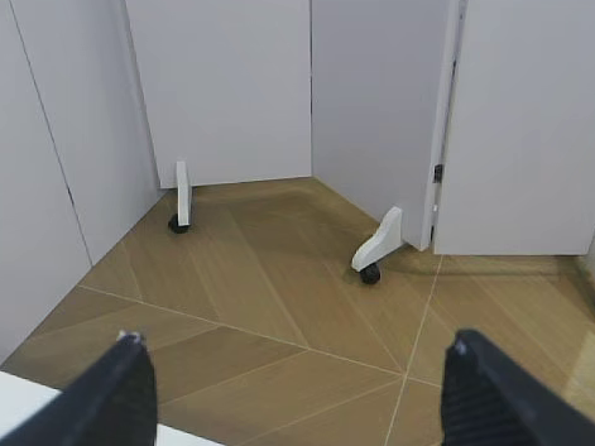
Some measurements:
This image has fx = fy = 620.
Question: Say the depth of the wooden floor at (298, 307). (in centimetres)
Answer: About 133.1 centimetres.

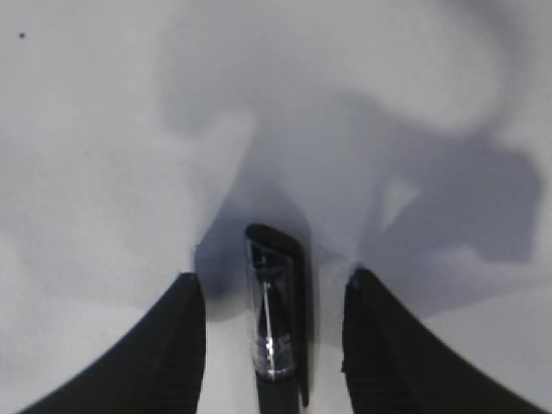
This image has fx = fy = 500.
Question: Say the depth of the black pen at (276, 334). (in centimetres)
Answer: About 11.9 centimetres.

